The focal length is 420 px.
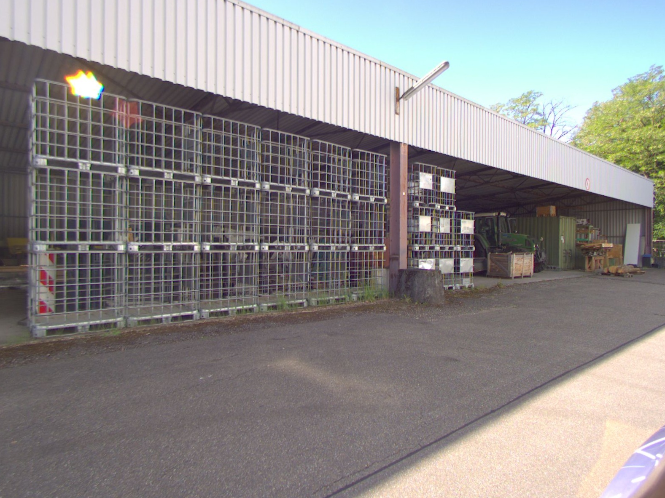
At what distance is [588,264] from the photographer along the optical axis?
2249cm

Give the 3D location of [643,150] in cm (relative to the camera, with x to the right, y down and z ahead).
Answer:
(2723, -832, 3803)

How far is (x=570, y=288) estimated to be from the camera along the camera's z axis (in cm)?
1361

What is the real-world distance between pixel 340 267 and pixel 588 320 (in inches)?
199

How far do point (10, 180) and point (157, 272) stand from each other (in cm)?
1356

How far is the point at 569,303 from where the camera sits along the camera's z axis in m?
10.3

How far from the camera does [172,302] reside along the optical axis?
320 inches

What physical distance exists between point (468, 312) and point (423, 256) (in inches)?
142

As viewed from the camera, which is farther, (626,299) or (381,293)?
(626,299)

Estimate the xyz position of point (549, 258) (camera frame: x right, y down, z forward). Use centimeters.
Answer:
(1057, 45, 2095)

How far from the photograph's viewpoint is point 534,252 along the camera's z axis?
66.4 feet

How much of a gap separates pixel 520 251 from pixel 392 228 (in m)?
8.30

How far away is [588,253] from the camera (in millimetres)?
22530

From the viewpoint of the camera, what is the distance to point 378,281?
10.5 meters

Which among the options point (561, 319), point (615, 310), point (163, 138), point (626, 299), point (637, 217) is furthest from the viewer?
point (637, 217)

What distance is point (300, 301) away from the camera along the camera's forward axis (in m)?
8.61

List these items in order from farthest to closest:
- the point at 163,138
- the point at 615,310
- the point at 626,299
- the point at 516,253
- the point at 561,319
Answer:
the point at 516,253 → the point at 626,299 → the point at 615,310 → the point at 561,319 → the point at 163,138

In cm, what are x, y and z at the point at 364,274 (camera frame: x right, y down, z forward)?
(77, 60, 1016)

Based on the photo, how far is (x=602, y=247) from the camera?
24351 millimetres

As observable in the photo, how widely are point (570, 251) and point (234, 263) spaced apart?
21.1 meters

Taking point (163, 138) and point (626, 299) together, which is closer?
point (163, 138)

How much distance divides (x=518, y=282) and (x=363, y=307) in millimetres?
8337
